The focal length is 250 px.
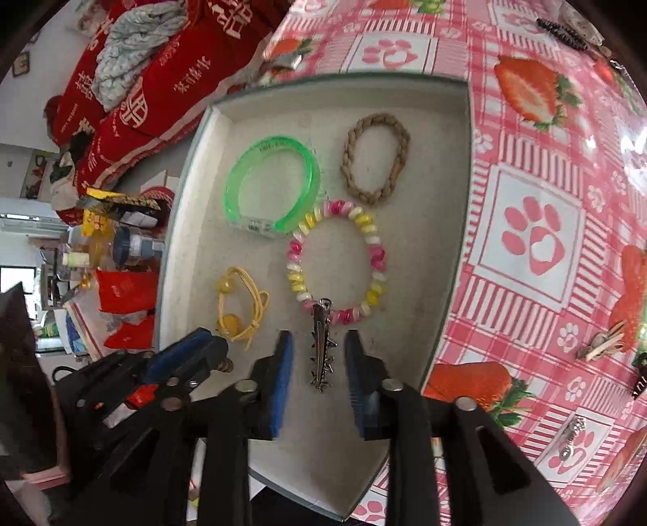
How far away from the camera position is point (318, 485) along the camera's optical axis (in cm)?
14.8

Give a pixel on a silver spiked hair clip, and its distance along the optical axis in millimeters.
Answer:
(322, 348), 145 millimeters

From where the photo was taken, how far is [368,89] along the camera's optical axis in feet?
0.41

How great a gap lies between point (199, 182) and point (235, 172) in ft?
0.15

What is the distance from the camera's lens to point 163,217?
57.1 cm

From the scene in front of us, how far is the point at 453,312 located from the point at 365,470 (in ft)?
0.41

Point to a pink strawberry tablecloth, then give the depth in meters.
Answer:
[526,243], 0.105 meters

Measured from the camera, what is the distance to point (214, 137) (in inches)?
7.47

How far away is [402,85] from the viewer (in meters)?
0.11

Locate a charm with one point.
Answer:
[574, 433]

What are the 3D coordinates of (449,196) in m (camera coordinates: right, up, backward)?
(0.075, 0.044, -0.120)

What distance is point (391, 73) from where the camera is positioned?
107 millimetres

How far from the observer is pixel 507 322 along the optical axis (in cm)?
11.0

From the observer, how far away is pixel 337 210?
0.14 m

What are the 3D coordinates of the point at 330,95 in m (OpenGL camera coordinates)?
(0.009, 0.126, -0.140)

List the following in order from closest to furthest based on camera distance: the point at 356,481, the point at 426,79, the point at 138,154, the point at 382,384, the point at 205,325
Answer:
the point at 382,384 < the point at 426,79 < the point at 356,481 < the point at 205,325 < the point at 138,154

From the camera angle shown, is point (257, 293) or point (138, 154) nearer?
point (257, 293)

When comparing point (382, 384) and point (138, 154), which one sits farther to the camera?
point (138, 154)

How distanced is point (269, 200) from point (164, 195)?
1.993 ft

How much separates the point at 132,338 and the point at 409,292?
1.558ft
